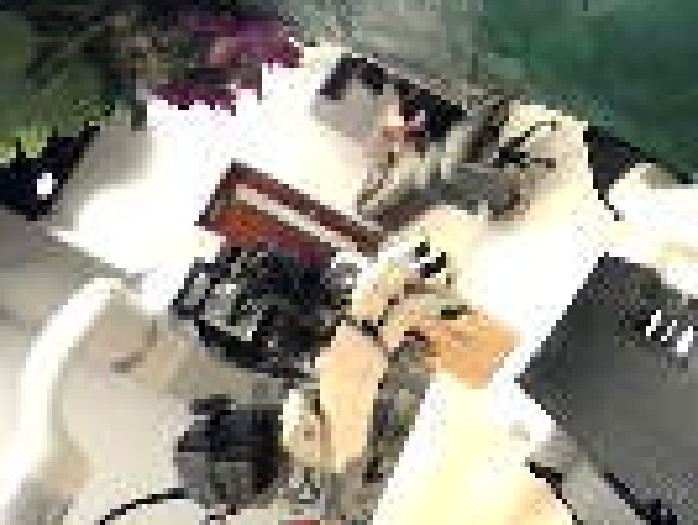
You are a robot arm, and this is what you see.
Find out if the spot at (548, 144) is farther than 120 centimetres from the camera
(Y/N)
Y
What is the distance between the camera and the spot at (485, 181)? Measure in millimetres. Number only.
2418
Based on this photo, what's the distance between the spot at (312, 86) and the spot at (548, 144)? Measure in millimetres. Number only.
3484
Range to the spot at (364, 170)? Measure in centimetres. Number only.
510.8
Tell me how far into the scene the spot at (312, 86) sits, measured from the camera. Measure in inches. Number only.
199.2
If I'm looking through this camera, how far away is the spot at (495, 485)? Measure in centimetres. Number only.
52.2
